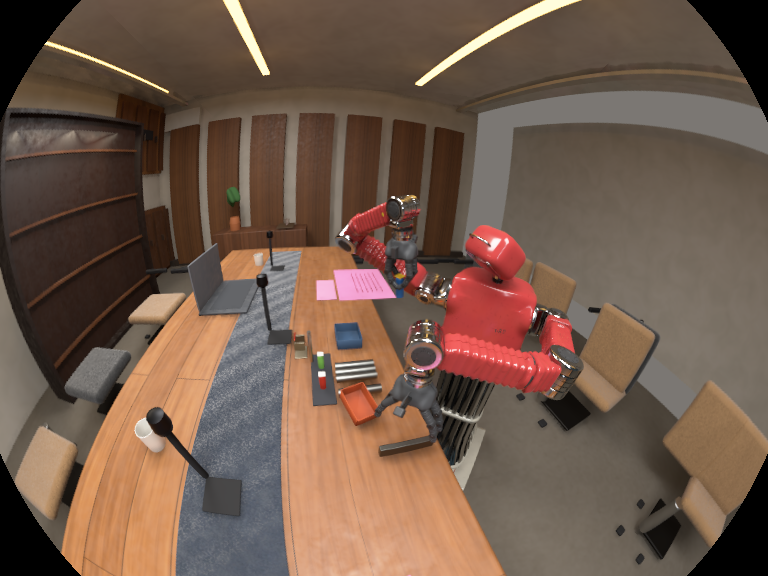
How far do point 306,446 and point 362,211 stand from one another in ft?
13.978

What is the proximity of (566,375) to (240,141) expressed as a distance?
16.606 ft

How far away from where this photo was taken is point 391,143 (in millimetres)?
4141

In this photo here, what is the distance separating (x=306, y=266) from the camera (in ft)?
6.951

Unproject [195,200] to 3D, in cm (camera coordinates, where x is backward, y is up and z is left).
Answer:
(-351.2, 159.9, 344.5)

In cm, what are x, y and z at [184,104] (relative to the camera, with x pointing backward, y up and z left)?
(-266.5, 334.0, 363.1)

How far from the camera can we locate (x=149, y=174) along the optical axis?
2.816 meters

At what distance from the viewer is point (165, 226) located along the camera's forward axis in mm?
3505

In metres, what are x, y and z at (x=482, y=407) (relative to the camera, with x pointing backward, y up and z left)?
(-0.959, -0.522, -0.431)

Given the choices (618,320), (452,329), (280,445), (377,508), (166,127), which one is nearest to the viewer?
(377,508)

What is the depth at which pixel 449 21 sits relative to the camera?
1.368 meters

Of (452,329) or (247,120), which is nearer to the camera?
(452,329)

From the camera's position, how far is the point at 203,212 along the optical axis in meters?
3.764

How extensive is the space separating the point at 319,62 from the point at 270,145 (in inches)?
65.95

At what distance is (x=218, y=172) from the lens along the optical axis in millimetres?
3453

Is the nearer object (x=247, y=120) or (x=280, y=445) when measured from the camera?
(x=280, y=445)

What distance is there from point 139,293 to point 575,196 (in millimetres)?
7183

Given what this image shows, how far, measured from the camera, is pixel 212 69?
1960mm

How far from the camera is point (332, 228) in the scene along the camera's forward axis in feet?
15.095

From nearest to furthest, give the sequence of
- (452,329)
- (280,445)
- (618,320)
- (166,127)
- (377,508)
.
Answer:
(377,508) < (280,445) < (452,329) < (618,320) < (166,127)

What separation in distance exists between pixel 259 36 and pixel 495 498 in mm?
4509

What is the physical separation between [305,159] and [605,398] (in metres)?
4.915
